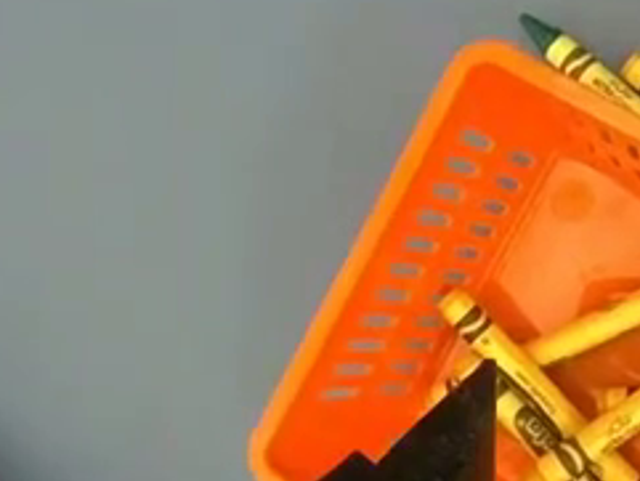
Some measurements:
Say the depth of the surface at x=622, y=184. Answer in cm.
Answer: 21
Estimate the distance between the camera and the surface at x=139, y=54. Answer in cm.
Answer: 29
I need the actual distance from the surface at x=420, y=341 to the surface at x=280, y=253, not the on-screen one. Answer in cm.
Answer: 6
